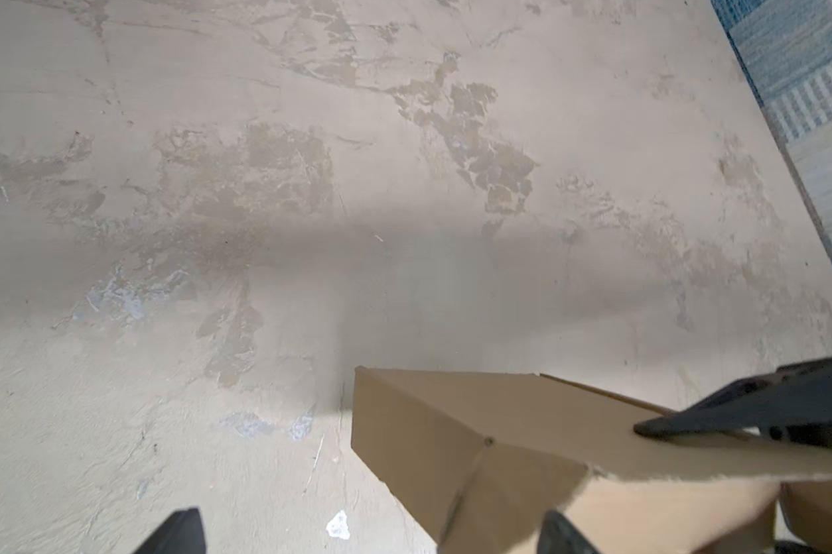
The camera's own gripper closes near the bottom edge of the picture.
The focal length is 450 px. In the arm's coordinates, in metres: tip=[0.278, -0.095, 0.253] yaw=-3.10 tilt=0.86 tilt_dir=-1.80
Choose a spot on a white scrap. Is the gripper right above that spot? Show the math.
White scrap: pixel (336, 525)
Spot straight below the gripper: (260, 485)
Offset right in the image ~ 0.056 m
Offset up in the image ~ -0.026 m
Image right, in the arm's axes = (cos(yaw), sin(yaw)) = (cos(-3.10), sin(-3.10)) = (-0.999, -0.042)
Image up, in the arm's axes = (-sin(yaw), cos(yaw)) = (0.042, -0.999)
Move = offset right * image right + offset up * image up = 0.056 * (-0.999, -0.042) + (-0.026) * (0.042, -0.999) = (-0.057, 0.024) m
Target = tip + move = (0.278, -0.095) + (-0.057, 0.024) = (0.221, -0.071) m
Distance to move = sqrt((-0.057)**2 + 0.024**2) = 0.062 m
Lined up (within 0.02 m)? 0.062 >= 0.02, so no
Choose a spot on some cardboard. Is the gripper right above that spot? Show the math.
Cardboard: pixel (487, 448)
Spot straight below the gripper: (260, 485)
Offset right in the image ~ 0.061 m
Offset up in the image ~ 0.017 m
Image right, in the arm's axes = (cos(yaw), sin(yaw)) = (cos(-3.10), sin(-3.10)) = (-0.999, -0.042)
Image up, in the arm's axes = (-sin(yaw), cos(yaw)) = (0.042, -0.999)
Move = offset right * image right + offset up * image up = 0.061 * (-0.999, -0.042) + 0.017 * (0.042, -0.999) = (-0.060, -0.020) m
Target = tip + move = (0.278, -0.095) + (-0.060, -0.020) = (0.218, -0.115) m
Distance to move = sqrt((-0.060)**2 + (-0.020)**2) = 0.063 m
Lined up (within 0.02 m)? 0.063 >= 0.02, so no
